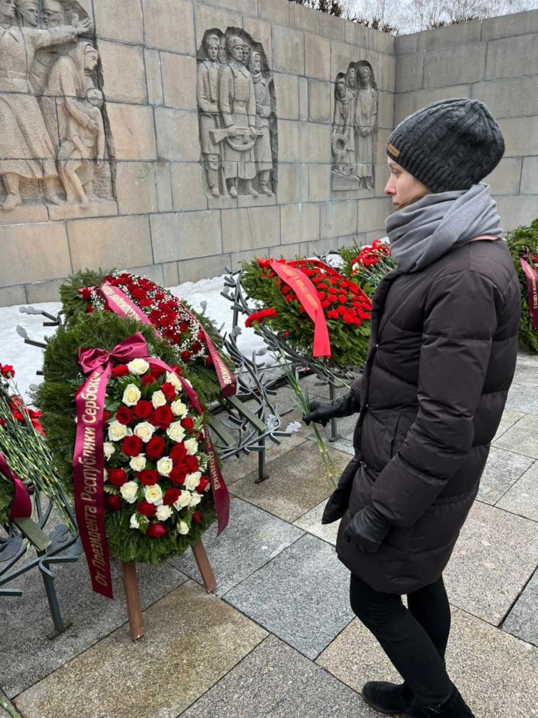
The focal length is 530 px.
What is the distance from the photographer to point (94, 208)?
6.71 metres

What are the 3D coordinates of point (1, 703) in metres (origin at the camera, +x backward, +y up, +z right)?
(-1.68, -1.08, -0.84)

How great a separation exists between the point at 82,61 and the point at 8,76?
911 millimetres

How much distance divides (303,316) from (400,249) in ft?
7.98

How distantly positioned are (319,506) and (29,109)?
17.6 feet

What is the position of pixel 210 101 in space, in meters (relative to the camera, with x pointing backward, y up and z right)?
(-7.57, 3.65, -0.82)

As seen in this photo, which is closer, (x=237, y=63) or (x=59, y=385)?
(x=59, y=385)

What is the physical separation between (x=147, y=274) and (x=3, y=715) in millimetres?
6187

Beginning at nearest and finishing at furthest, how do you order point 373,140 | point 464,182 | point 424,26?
point 464,182
point 373,140
point 424,26

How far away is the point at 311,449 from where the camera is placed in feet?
12.4

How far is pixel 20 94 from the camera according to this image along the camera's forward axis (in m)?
5.76

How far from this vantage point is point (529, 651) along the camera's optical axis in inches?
79.9

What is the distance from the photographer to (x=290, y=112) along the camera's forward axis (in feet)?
28.4

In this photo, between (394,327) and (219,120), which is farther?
(219,120)

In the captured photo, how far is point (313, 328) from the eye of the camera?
376cm

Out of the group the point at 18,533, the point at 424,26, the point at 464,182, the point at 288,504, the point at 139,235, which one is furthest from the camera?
the point at 424,26

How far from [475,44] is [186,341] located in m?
10.1

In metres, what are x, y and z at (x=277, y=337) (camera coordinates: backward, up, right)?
(-3.96, 0.16, 0.06)

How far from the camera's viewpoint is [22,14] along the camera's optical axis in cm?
571

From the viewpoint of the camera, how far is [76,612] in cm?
232

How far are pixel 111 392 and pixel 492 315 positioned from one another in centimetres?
143

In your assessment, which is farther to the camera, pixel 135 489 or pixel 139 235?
pixel 139 235

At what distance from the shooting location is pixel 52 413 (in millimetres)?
2158
